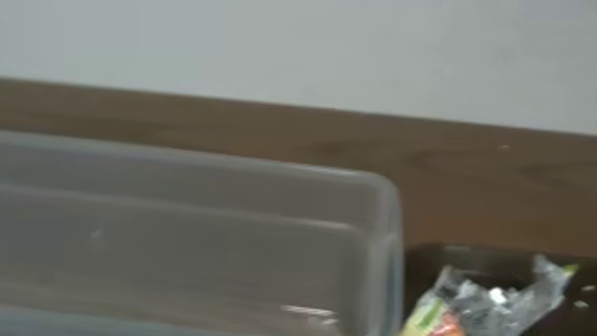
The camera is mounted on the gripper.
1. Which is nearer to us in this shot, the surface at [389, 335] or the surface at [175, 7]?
The surface at [389, 335].
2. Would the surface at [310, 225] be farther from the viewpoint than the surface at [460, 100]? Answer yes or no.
No.
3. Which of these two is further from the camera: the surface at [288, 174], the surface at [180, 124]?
The surface at [180, 124].
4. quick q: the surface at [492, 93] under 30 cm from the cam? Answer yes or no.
No.
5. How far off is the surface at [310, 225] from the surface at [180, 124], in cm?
30.5 cm.
